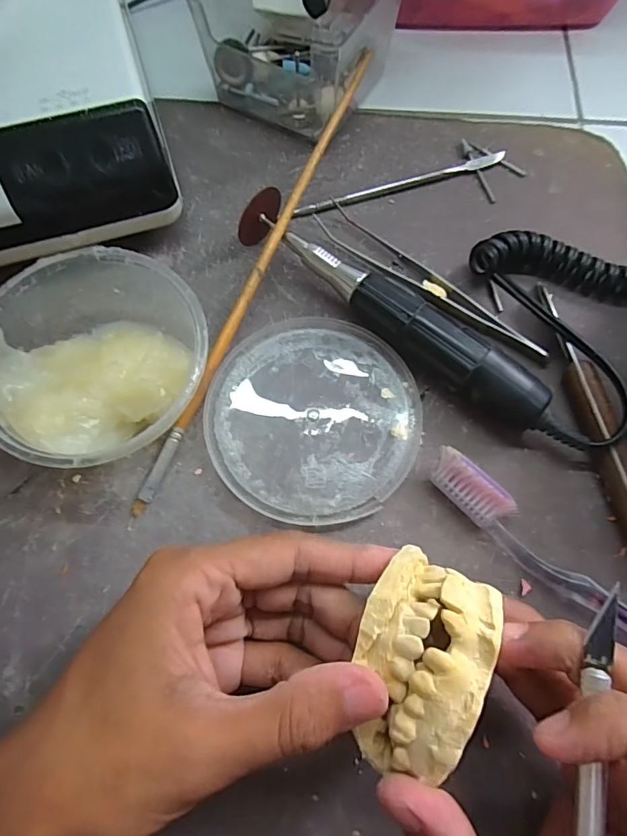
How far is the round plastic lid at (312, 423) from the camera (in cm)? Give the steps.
Edge pixels: (203, 422), (422, 422)
Physical span across the line of sight ≈ 11.0 cm
Span in pixels = 422 - 203 = 219 px
Focal length ≈ 480 px
Depth = focal length × physical span / span in pixels = 480 × 11.0 / 219 = 24.1 cm
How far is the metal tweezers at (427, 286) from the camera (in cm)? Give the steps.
Edge pixels: (329, 210), (543, 363)
Physical span across the line of sight ≈ 14.3 cm
Span in pixels = √((543 - 329)² + (363 - 210)²) = 263 px
Depth = focal length × physical span / span in pixels = 480 × 14.3 / 263 = 26.1 cm
